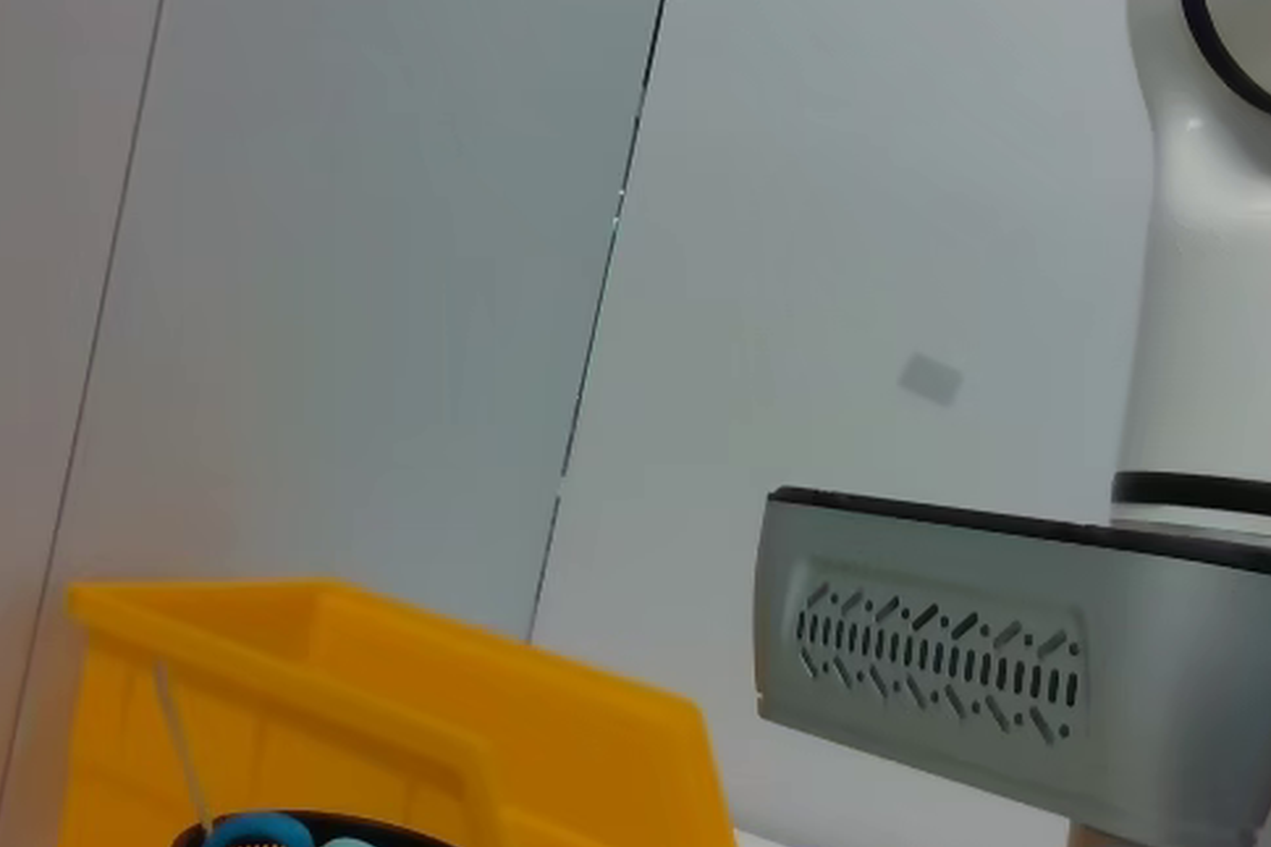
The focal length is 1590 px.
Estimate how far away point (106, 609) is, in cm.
55.3
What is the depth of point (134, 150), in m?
0.58
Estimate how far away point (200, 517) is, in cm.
65.8
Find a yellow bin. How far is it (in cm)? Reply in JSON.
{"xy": [326, 696], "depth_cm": 50.4}
